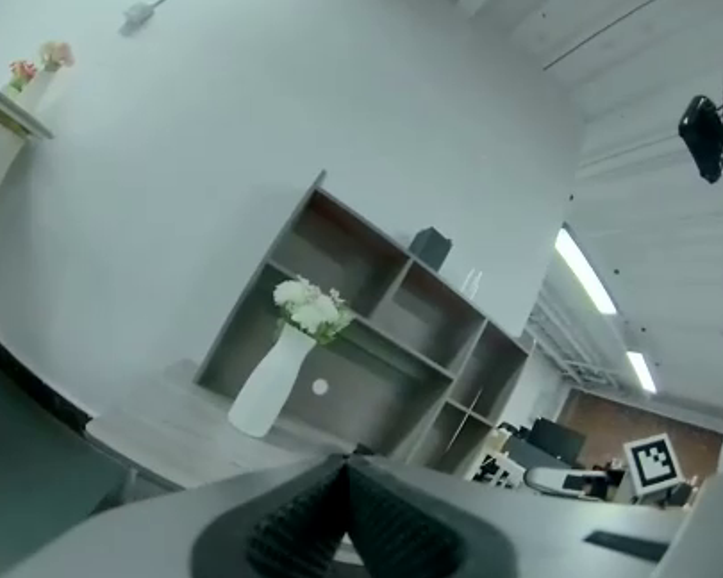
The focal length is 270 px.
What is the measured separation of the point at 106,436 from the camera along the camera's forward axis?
23.1cm

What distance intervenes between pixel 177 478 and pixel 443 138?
1.178 meters

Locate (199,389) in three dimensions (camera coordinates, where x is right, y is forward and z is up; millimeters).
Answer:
(-388, 548, -233)

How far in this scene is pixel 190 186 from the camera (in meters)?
0.693

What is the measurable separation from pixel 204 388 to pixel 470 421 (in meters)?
0.896

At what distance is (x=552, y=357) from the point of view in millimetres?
3600

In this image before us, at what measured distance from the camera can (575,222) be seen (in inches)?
83.00

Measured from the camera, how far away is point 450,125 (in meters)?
0.946

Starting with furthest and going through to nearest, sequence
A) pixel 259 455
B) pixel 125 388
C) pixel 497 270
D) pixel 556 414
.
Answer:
pixel 556 414 → pixel 497 270 → pixel 125 388 → pixel 259 455

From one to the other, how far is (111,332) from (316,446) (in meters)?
0.680

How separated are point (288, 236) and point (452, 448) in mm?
925

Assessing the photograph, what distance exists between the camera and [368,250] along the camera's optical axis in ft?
2.647

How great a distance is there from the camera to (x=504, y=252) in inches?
38.64

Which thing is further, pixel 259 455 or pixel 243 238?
pixel 243 238

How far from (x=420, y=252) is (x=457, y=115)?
65.3 cm

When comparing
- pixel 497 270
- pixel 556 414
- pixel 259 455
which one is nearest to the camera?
pixel 259 455

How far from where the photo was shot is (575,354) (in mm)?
3425

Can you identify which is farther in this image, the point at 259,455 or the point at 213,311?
the point at 213,311

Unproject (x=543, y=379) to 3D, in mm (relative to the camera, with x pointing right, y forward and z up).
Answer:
(2836, 3583, -1317)

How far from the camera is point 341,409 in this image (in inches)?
30.19

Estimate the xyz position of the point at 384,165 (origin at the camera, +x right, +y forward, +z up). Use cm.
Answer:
(7.7, 85.8, 40.8)

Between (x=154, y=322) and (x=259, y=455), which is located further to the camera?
(x=154, y=322)

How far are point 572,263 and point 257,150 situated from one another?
2900mm
